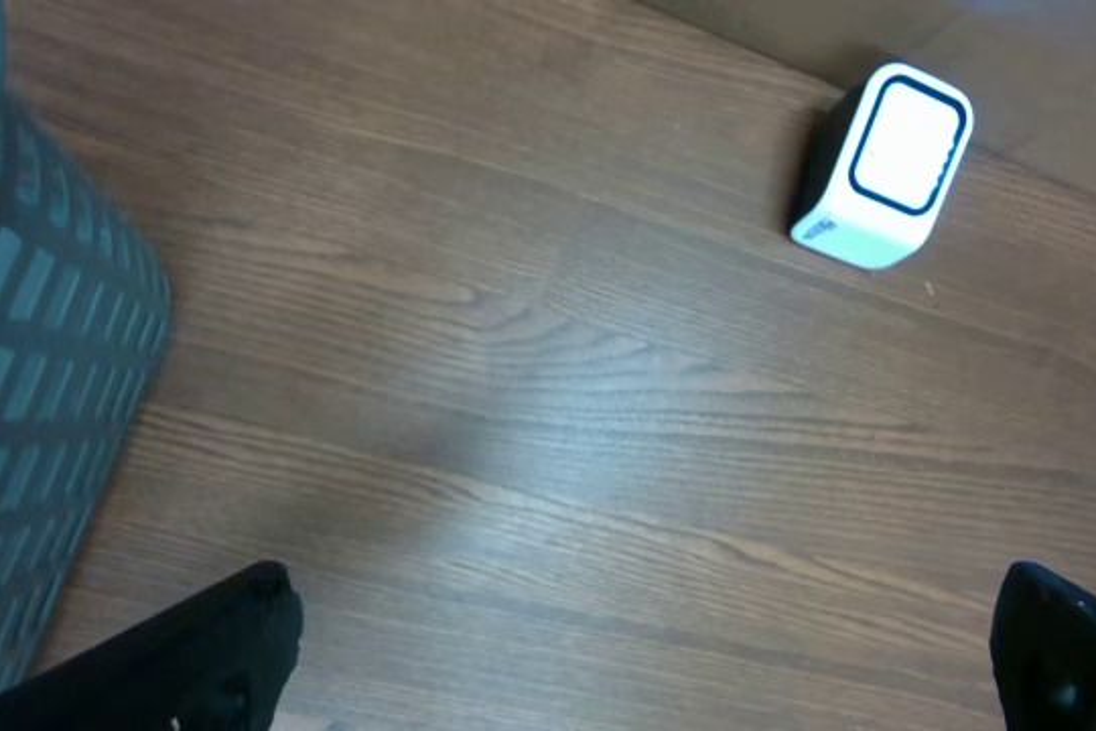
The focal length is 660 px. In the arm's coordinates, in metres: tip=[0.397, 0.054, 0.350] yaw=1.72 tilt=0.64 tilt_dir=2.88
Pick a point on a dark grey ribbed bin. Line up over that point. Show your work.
Dark grey ribbed bin: at (67, 285)
Spot straight below the gripper: (464, 480)
Gap right in the picture ≈ -0.159 m
Gap up in the picture ≈ 0.081 m
Picture right, in the arm's axes = (cos(yaw), sin(yaw)) = (cos(1.72), sin(1.72)) = (-0.149, 0.989)
Picture up, in the arm's axes = (-sin(yaw), cos(yaw)) = (-0.989, -0.149)
Move = gap right × picture right + gap up × picture up = -0.159 × (-0.149, 0.989) + 0.081 × (-0.989, -0.149) = (-0.056, -0.169) m
Goal = tip + move = (0.397, 0.054) + (-0.056, -0.169) = (0.341, -0.115) m
Distance to move = √((-0.056)² + (-0.169)²) = 0.178 m
Already lined up (within 0.02 m)? 0.178 ≥ 0.02, so no
